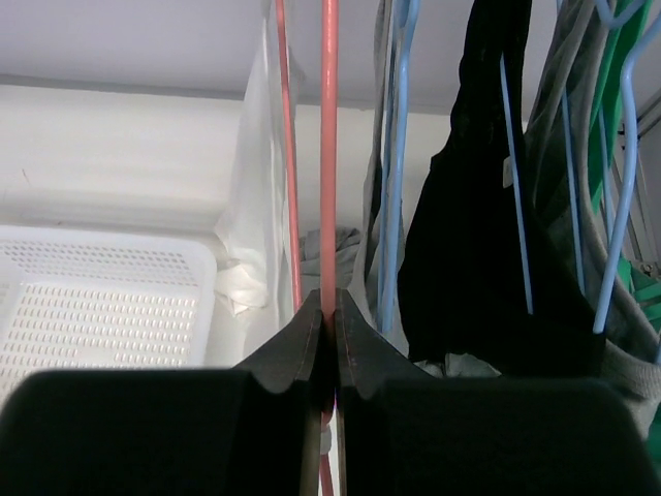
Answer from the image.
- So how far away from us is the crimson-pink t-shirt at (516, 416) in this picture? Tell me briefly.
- I can't spot any crimson-pink t-shirt.
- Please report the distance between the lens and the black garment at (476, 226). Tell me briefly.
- Roughly 31.7 cm.
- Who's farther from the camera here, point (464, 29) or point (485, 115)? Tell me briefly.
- The farther one is point (464, 29).
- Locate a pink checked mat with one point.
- I can't find the pink checked mat in this picture.
